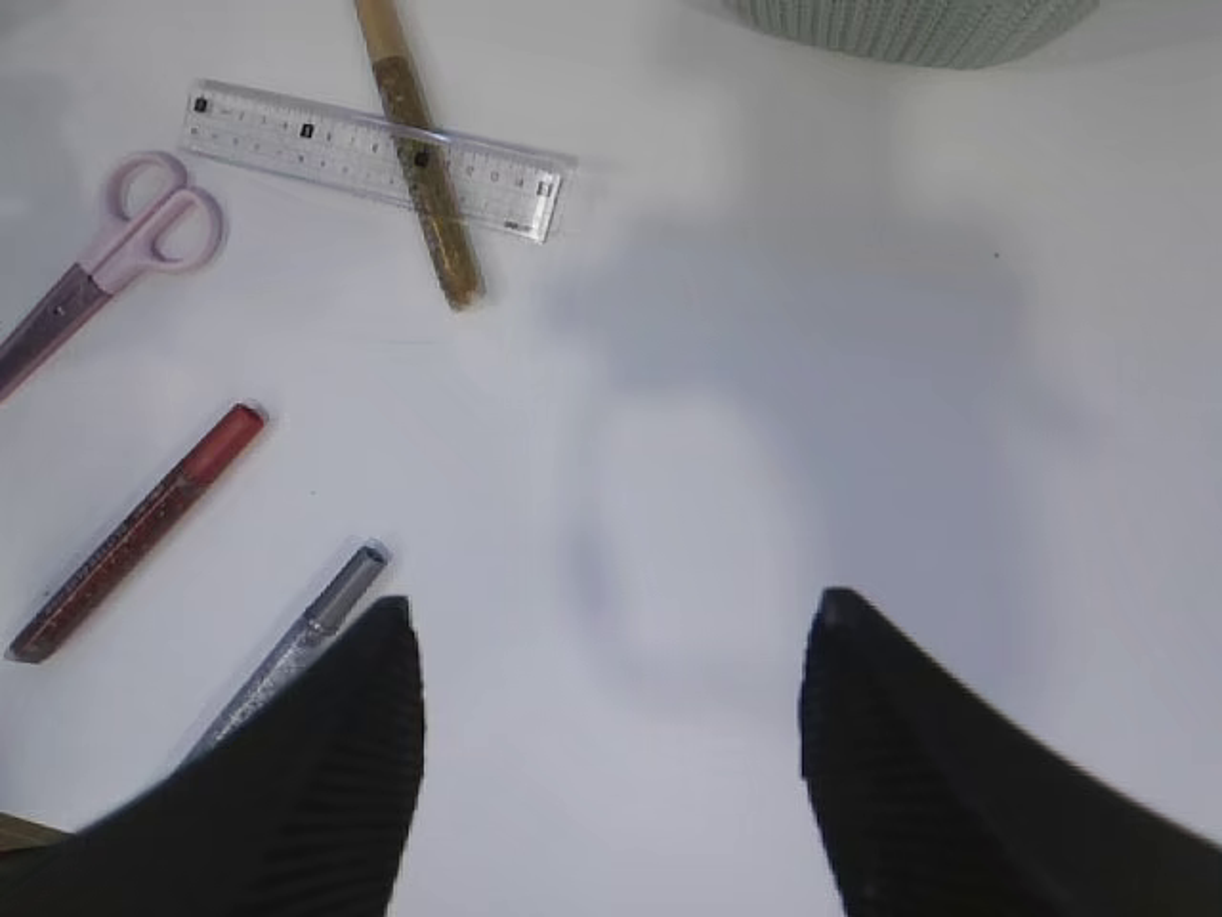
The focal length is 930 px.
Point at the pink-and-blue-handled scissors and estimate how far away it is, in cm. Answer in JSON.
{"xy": [128, 247], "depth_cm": 36.9}
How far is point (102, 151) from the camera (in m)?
0.380
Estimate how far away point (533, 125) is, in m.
0.356
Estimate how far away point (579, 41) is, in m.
0.356
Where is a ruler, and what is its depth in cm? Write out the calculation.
Pixel: (337, 148)
Edges: (367, 195), (384, 118)
Span in pixels = sqrt((384 - 367)^2 + (195 - 118)^2) = 79 px
Actual span ≈ 2.9 cm
Distance = focal length * actual span / span in pixels = 930 * 2.9 / 79 = 34.1 cm
